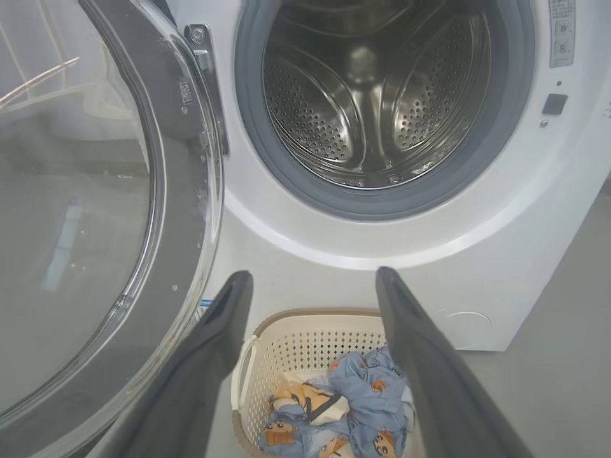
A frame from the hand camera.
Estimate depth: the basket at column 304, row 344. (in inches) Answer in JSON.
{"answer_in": 21.4}
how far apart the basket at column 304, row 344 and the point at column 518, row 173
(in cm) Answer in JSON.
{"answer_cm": 40.9}
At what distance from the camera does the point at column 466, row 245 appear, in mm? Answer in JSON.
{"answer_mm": 432}
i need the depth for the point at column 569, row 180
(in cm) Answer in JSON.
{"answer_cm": 35.9}
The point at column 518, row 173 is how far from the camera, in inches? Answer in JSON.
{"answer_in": 14.8}
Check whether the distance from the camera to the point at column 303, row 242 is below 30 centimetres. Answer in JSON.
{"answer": false}
